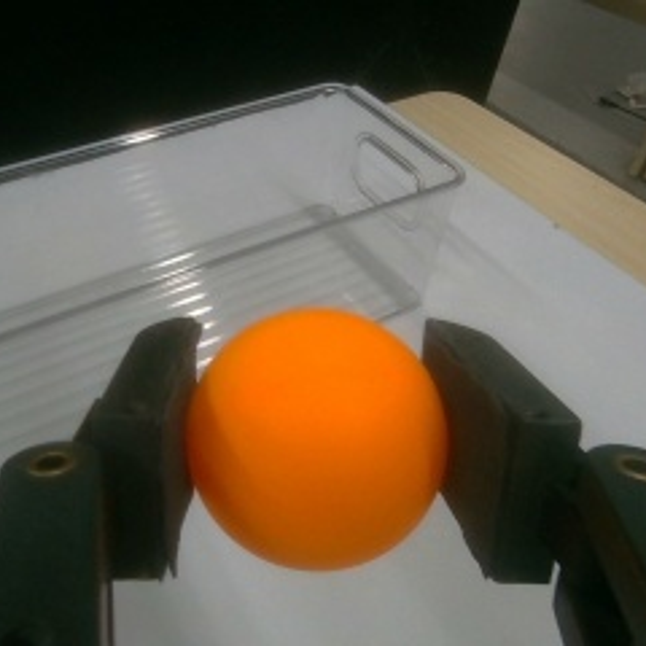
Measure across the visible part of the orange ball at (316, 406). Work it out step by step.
Actual size ≈ 3.5 cm
Edges: (316, 310), (316, 569)
Apparent size = 569 − 310 = 259 px
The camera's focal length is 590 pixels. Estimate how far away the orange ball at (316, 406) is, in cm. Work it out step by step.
Depth = focal length × actual size / apparent size = 590 × 3.5 / 259 = 8.0 cm
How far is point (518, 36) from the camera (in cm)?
217.3
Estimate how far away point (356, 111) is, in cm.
29.1
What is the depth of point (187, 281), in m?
0.204
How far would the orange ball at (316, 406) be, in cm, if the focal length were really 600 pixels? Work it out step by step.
Depth = focal length × actual size / apparent size = 600 × 3.5 / 259 = 8.1 cm
